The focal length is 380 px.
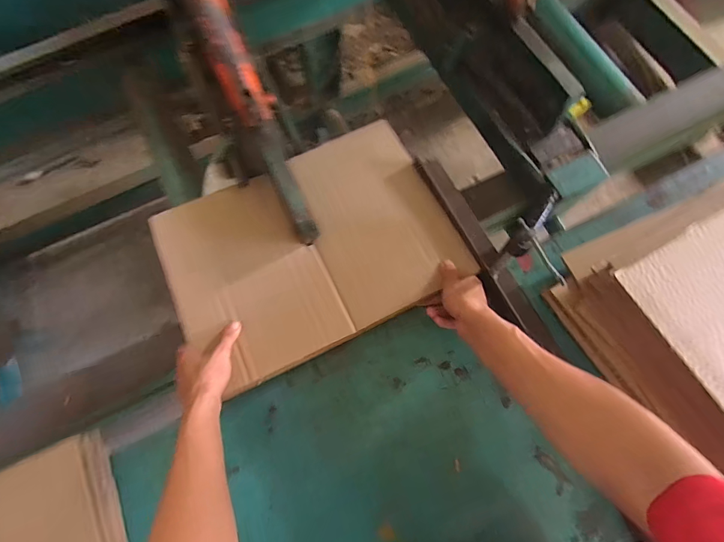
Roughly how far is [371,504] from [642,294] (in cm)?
44.0

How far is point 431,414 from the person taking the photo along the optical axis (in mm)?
559

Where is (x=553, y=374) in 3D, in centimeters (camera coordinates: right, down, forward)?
(19.4, 10.5, 38.7)

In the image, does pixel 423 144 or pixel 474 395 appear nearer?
pixel 474 395

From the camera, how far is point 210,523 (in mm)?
333

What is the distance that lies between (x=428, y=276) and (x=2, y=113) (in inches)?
71.97

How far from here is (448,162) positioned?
1615 mm

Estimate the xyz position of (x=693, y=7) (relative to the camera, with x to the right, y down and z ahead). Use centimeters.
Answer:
(160.3, -127.5, 184.6)

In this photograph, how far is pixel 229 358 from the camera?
1.678 ft

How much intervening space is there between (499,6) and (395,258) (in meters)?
0.451

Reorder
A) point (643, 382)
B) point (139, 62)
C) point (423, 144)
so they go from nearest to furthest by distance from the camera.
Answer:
point (643, 382) < point (139, 62) < point (423, 144)

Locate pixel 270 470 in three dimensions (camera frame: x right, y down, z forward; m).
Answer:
(-0.129, 0.280, 0.536)

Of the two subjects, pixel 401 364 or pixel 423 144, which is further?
pixel 423 144

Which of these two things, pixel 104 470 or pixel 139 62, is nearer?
pixel 104 470

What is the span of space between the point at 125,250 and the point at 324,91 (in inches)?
38.98

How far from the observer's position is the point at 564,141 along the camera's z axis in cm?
68.4

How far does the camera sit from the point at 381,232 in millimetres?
612

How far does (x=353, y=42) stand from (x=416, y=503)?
5.695 ft

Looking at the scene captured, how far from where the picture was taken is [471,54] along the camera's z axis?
27.27 inches

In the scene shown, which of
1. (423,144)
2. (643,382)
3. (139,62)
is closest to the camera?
(643,382)

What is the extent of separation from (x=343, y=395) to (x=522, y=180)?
0.501 m

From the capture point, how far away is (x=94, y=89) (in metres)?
1.654

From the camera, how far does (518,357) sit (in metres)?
0.418
